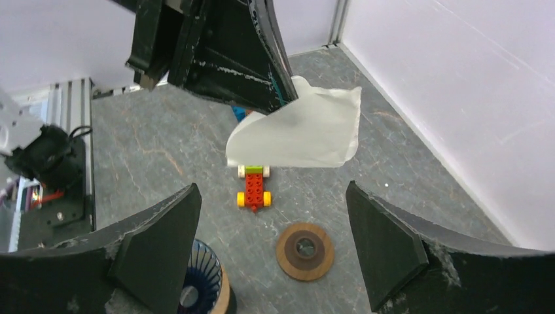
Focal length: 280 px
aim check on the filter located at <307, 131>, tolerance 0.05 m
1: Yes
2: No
1
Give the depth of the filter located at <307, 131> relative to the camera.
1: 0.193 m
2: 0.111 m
1
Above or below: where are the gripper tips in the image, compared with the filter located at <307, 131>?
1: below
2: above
1
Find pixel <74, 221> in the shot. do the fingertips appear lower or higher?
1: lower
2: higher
2
